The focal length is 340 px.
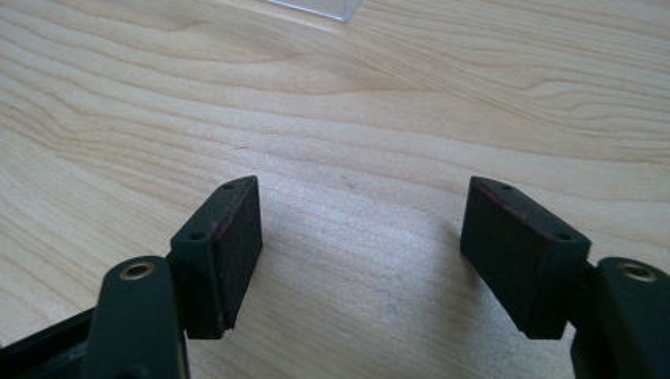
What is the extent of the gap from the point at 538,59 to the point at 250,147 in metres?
0.130

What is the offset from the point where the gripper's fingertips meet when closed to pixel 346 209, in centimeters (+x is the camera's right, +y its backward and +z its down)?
(-0.5, -0.6, 0.0)

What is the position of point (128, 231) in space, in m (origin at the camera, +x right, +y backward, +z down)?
(-0.069, -0.114, 0.014)

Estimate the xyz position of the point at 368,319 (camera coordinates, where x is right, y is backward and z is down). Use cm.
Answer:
(1.0, -10.2, 3.9)

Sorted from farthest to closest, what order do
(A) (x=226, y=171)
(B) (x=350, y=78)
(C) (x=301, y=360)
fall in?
(B) (x=350, y=78) → (A) (x=226, y=171) → (C) (x=301, y=360)

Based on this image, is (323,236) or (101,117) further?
(101,117)

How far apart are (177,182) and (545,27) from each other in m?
0.176

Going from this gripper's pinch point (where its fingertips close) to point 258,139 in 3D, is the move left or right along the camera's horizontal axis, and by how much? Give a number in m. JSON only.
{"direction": "left", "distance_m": 0.038}

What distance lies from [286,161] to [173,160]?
0.138 feet

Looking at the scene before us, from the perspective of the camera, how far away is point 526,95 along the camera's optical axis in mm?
141

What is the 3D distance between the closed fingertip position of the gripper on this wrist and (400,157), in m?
0.029

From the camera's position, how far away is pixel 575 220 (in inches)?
4.60

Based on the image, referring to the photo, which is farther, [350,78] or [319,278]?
[350,78]

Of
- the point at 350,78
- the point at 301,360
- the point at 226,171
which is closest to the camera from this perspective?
the point at 301,360

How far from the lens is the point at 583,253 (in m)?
0.063

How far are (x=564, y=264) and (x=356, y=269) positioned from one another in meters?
0.059

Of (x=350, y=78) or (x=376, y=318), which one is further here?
(x=350, y=78)

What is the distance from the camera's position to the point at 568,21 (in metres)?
0.162

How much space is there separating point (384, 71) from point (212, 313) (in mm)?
118

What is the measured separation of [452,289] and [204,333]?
0.239 ft

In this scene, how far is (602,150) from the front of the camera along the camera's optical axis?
130 mm

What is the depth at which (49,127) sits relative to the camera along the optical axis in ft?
0.436

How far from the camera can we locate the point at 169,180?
0.122 metres

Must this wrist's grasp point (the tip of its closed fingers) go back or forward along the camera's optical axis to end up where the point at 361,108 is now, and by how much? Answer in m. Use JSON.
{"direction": "forward", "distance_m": 0.025}

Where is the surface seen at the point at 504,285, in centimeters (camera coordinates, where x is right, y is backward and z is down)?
(3.9, -7.8, 2.2)

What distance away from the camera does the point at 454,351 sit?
98 millimetres

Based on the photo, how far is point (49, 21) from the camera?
6.34 inches
